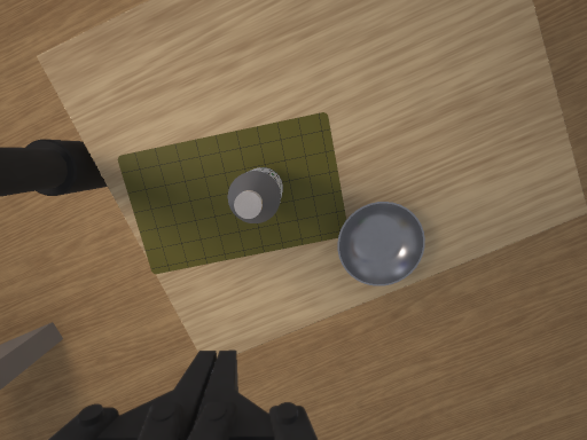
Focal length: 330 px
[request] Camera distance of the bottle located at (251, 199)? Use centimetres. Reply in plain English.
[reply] From the lens, the bottle located at (251, 199) is about 35.7 cm away.
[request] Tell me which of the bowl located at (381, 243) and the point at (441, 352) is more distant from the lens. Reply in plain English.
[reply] When the bowl located at (381, 243) and the point at (441, 352) are compared by camera distance, the farther is the point at (441, 352).
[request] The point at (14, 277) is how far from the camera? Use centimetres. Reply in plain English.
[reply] The depth of the point at (14, 277) is 143.0 cm.
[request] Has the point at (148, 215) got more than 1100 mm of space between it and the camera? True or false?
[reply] False
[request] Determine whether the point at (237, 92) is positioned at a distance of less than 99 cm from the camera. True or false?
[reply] True
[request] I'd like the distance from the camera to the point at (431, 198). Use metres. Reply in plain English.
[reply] In camera coordinates, the point at (431, 198) has a depth of 0.560 m.
